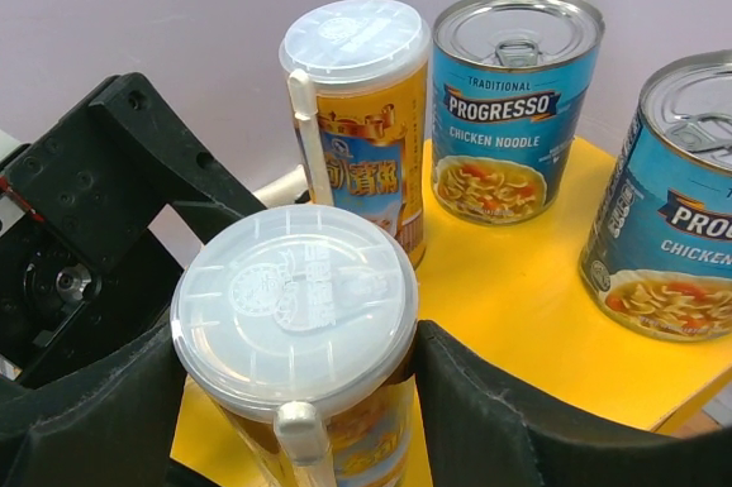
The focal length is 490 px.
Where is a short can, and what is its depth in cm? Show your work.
Position in the image: (657, 254)
Endpoints: (656, 72), (656, 337)
Apparent span = 337 − 72 = 265 px
True span ≈ 12.9 cm
Depth = focal length × true span ÷ apparent span = 490 × 12.9 ÷ 265 = 23.9 cm
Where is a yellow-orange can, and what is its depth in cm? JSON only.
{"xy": [361, 48], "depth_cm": 20.4}
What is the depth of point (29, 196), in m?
0.17
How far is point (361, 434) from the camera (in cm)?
13.2
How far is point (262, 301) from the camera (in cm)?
12.4
